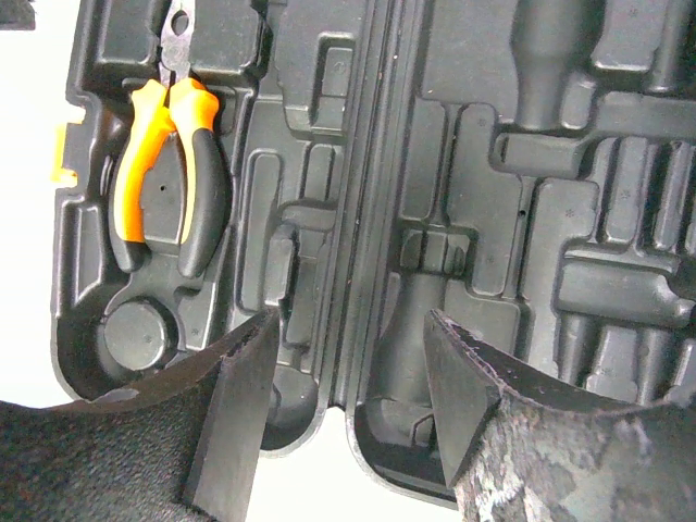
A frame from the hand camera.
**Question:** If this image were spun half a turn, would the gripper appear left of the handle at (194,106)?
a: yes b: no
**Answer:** a

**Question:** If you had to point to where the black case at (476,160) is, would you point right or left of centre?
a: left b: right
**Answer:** b

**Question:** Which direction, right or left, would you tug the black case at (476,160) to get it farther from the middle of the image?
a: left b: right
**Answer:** b

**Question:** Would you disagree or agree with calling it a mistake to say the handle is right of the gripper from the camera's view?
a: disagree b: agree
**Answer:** b

